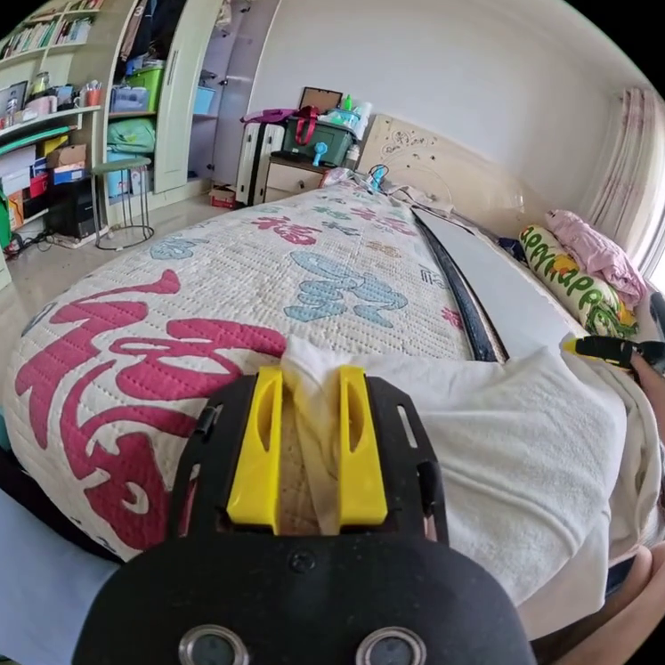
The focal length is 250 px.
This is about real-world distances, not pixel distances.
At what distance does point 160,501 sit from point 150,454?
0.027 m

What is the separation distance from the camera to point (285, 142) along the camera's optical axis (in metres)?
1.728

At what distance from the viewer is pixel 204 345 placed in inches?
6.23

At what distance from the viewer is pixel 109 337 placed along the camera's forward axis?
0.422 ft

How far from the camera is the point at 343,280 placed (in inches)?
13.10

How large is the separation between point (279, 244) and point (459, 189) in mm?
2256

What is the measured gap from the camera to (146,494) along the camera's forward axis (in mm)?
92

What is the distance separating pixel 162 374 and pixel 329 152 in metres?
2.199

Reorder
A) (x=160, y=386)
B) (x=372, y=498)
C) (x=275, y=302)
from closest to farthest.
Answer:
(x=372, y=498)
(x=160, y=386)
(x=275, y=302)

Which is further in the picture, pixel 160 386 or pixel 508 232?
pixel 508 232

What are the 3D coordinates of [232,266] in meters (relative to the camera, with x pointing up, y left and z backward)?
(0.077, 0.111, -0.266)

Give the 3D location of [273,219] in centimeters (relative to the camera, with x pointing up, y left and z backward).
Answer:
(22.5, 11.1, -46.1)

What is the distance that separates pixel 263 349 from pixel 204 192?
9.671 feet

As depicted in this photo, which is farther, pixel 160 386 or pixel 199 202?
pixel 199 202

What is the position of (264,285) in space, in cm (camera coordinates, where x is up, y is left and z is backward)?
(5.2, 7.2, -26.1)

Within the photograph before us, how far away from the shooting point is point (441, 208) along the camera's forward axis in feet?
5.621

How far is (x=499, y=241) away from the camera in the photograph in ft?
6.062

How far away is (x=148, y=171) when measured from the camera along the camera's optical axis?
4.960ft

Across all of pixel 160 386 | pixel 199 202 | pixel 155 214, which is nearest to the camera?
pixel 160 386

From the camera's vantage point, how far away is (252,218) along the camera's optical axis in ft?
1.418

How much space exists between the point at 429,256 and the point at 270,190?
1687 millimetres

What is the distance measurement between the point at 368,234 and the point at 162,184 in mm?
2238

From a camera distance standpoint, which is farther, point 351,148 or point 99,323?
point 351,148
